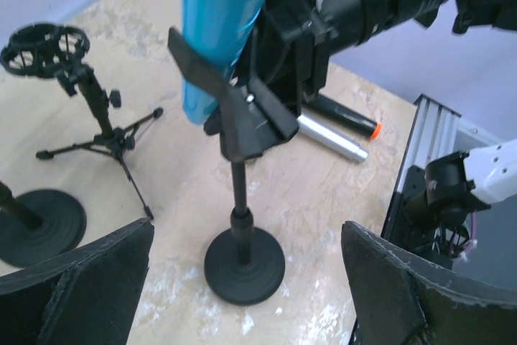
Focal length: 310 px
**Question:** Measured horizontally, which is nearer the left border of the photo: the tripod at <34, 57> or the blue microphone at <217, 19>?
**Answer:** the tripod

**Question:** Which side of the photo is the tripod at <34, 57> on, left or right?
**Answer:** left

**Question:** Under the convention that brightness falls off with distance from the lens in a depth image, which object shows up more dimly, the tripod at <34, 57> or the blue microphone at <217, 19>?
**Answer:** the tripod

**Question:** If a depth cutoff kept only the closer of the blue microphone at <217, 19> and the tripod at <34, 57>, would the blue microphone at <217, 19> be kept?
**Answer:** yes

